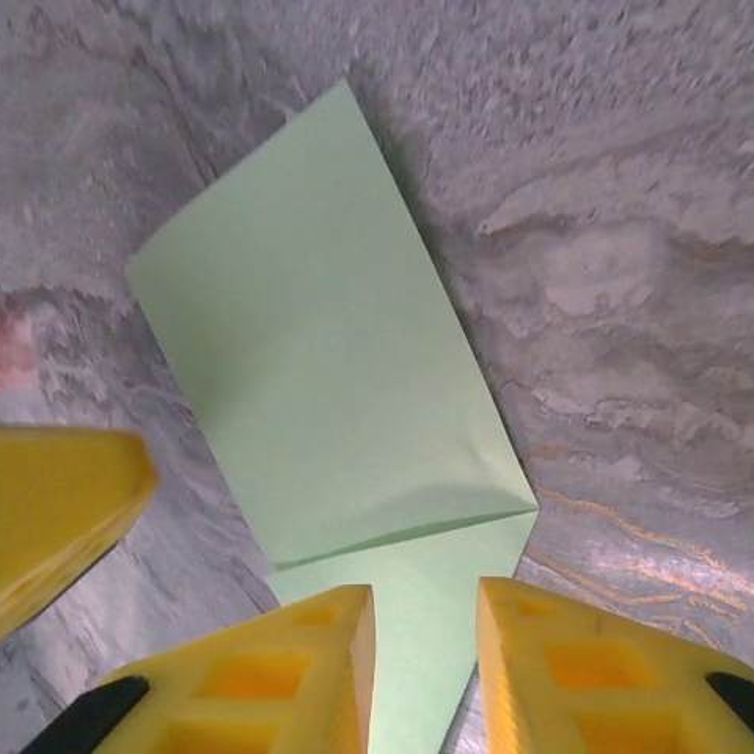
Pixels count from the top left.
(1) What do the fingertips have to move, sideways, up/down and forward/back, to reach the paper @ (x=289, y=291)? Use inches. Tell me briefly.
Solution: Roughly 1.5 inches to the left, 0.8 inches up and 3.9 inches forward.
